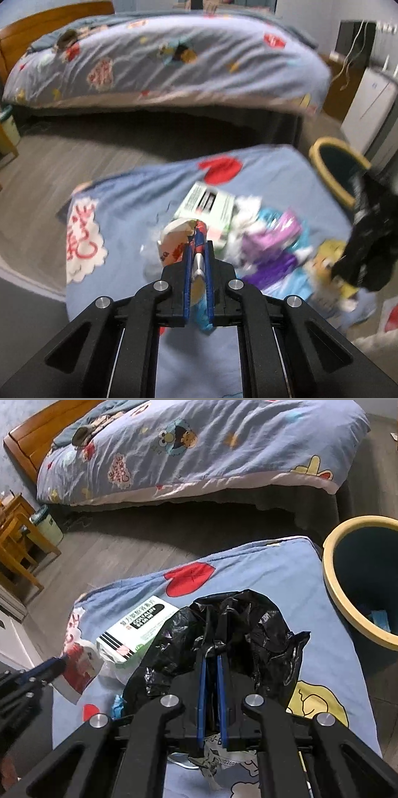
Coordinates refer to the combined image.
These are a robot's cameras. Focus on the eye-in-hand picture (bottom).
From the spot at (145, 550), how far is the spot at (186, 559), in cm? No need to be exact.

Approx. 22 centimetres

What is the depth value of the black trash bag @ (252, 627), in cm? No need to be exact.

Approx. 12 centimetres

Straight-line distance, the yellow-rimmed bin @ (388, 583) to the black trash bag @ (252, 627), in cm? No need to be exact.

Approx. 47 centimetres

Report the depth value at the spot at (264, 473). (in cm) No need to be exact.

Approx. 40 centimetres

